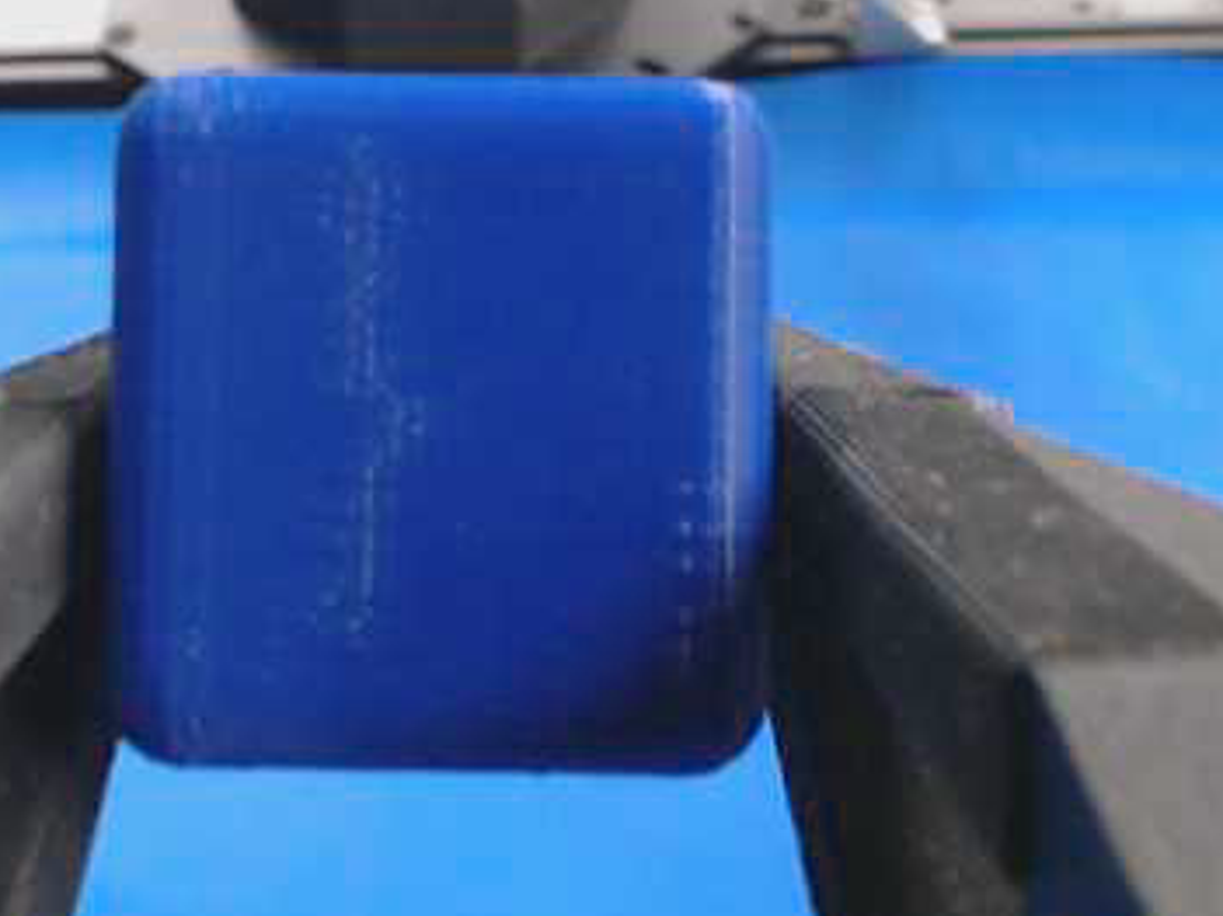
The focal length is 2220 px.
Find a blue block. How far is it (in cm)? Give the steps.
Location: (444, 454)
Edges: (436, 768), (446, 78)
Size in the image = √((446 − 436)² + (768 − 78)²) = 690 px
Physical size ≈ 4.1 cm
Depth = focal length × physical size ÷ size in the image = 2220 × 4.1 ÷ 690 = 13.2 cm
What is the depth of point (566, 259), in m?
0.131
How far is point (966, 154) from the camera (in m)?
0.640
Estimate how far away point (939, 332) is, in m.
0.596
